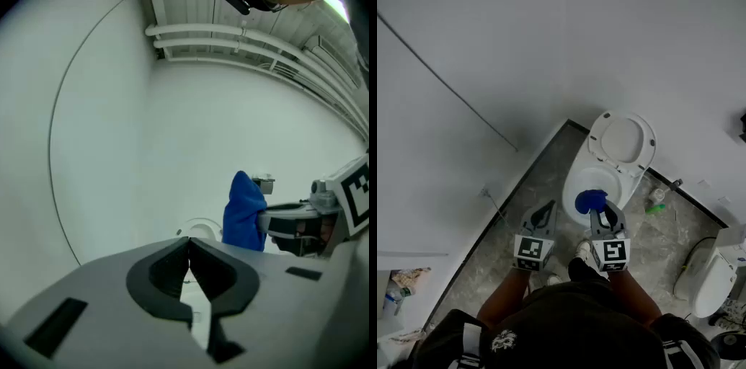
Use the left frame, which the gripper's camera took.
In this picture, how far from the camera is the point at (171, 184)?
93.7 cm.

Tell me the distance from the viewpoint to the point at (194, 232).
65.0 cm.

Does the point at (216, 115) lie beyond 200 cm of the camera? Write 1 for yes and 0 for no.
0

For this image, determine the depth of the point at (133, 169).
88.8 cm.

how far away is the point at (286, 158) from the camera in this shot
86.0 cm.

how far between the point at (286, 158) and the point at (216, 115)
84.0 cm.

